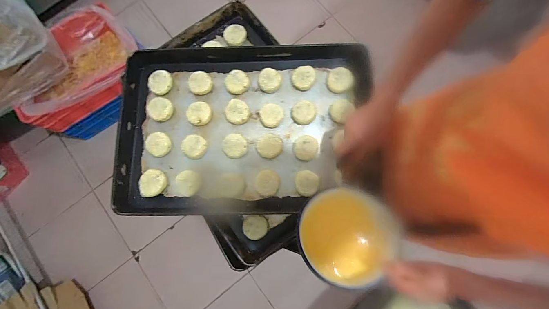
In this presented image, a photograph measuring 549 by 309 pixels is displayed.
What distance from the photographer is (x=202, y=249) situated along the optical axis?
4.982ft

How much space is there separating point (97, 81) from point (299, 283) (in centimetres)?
136.8

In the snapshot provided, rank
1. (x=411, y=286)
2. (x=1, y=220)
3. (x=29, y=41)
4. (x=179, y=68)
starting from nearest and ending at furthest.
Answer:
1. (x=411, y=286)
2. (x=179, y=68)
3. (x=29, y=41)
4. (x=1, y=220)

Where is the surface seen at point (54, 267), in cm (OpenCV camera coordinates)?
(-109.5, 56.4, 123.4)

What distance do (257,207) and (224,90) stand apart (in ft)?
1.002

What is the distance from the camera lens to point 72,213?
1.315 metres

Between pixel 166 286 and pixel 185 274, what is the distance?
0.109m

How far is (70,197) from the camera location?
1312 millimetres

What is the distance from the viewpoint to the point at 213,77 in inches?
25.42

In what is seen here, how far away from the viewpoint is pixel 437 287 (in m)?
0.319

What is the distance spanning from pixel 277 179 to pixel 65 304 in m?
1.243

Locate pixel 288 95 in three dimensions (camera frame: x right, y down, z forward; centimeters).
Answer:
(3.6, -15.0, 63.4)

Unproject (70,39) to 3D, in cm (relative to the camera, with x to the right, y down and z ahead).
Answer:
(-95.4, -54.0, 116.0)

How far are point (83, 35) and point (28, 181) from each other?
773 mm

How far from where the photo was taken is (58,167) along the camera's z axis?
130.0 centimetres

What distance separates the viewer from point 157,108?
0.613 m

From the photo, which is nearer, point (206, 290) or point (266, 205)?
point (266, 205)

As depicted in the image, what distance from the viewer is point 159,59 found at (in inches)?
24.92

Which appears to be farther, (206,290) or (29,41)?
(206,290)

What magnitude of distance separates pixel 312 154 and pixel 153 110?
0.401 metres

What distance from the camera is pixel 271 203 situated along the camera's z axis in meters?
0.577

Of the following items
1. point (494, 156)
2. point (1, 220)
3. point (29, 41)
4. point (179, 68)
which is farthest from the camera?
point (1, 220)

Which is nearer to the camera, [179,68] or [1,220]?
[179,68]
